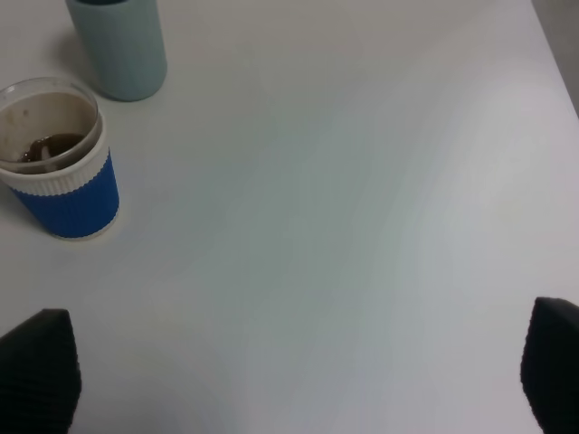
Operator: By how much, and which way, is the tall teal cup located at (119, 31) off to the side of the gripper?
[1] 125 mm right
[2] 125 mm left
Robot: 2
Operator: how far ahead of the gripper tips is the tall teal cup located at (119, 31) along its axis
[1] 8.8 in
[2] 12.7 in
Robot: 2
